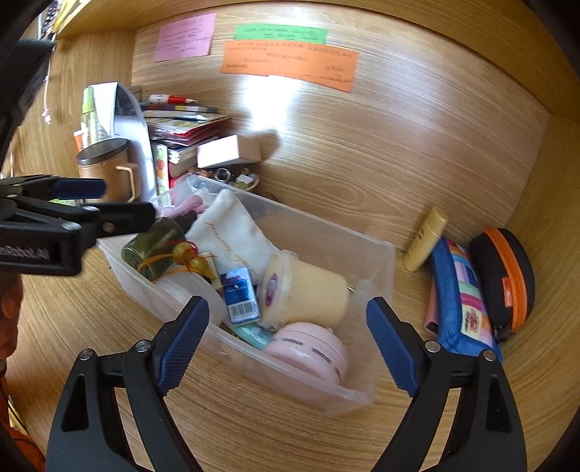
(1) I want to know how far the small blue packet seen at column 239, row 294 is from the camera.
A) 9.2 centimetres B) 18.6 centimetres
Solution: B)
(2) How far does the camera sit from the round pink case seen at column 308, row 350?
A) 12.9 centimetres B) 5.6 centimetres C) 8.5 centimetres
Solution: A)
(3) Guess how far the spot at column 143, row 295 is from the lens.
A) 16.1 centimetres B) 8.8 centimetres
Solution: A)
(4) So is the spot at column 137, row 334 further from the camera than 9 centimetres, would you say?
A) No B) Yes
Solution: B)
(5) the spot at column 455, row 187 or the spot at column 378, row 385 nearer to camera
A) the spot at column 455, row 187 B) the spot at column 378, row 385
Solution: B)
